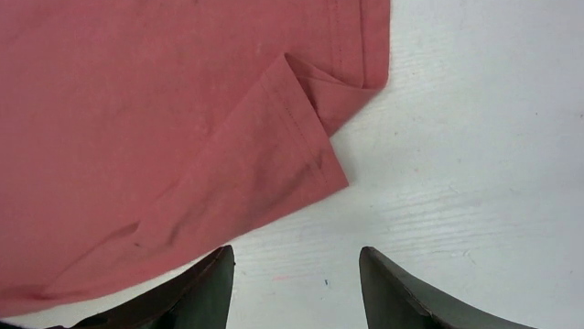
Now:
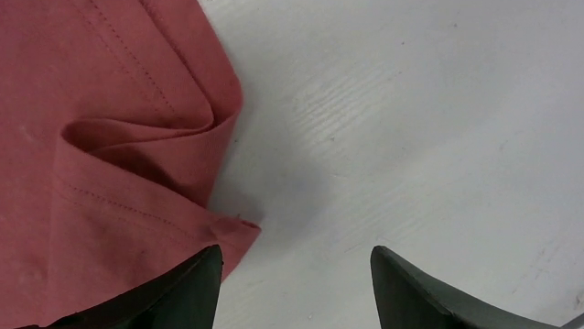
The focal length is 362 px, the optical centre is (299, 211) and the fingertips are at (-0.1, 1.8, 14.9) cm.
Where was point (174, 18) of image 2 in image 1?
[372, 26]
